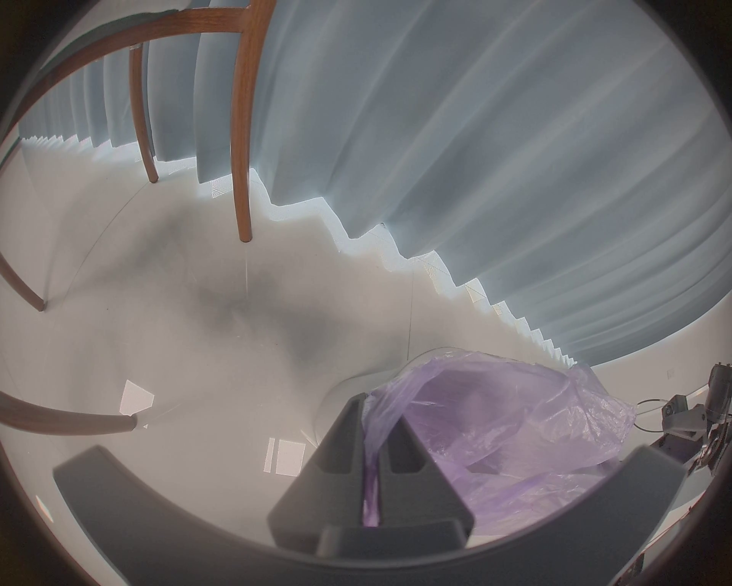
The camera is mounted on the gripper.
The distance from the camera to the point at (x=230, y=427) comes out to 247 millimeters.
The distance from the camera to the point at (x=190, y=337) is 271 millimeters.
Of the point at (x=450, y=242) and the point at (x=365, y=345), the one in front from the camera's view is the point at (x=365, y=345).
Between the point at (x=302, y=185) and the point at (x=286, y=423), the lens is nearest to the point at (x=286, y=423).
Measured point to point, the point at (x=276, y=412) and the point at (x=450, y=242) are 608 millimeters apart.
